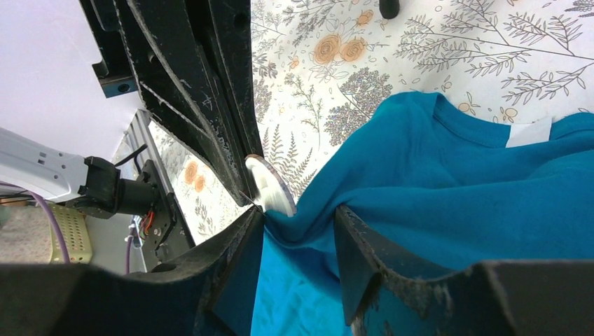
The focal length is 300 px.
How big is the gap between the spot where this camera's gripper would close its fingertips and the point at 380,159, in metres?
0.07

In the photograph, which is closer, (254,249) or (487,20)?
(254,249)

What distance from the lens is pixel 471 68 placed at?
0.25 meters

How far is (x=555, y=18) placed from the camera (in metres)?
0.22

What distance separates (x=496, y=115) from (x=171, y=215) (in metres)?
0.48

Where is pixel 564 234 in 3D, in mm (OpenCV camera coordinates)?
(146, 35, 165)

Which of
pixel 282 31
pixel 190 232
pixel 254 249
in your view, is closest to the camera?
pixel 254 249

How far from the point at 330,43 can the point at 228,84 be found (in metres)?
0.27

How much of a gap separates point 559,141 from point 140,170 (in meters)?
0.65

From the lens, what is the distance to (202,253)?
8.6 cm

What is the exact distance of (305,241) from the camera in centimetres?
14.0

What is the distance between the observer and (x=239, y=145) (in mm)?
140

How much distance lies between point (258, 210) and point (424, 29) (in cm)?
26.0

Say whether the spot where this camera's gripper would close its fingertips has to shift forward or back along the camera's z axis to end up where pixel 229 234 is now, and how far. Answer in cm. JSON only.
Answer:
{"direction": "back", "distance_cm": 4.7}

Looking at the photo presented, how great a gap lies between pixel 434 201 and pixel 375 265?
10.5cm

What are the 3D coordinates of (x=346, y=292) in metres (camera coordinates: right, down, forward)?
(0.016, 0.043, 0.106)

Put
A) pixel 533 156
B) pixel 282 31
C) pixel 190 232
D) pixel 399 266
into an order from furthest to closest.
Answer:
pixel 190 232 > pixel 282 31 > pixel 533 156 > pixel 399 266

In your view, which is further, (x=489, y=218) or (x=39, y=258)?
(x=39, y=258)

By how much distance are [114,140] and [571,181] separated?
0.89m

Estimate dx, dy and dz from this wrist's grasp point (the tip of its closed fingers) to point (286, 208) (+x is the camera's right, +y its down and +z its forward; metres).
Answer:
(-0.005, -0.002, -0.019)

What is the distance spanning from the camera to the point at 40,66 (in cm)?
61.4

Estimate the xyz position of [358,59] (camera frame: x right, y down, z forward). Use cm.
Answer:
(6.5, -12.3, 33.3)

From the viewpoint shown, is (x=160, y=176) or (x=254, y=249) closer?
(x=254, y=249)

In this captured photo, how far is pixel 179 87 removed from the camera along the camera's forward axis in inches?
4.92

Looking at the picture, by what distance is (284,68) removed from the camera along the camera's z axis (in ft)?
1.36

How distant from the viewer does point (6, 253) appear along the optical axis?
0.72 m

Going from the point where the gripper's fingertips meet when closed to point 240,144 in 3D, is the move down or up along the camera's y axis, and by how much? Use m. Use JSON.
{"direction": "up", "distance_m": 0.031}
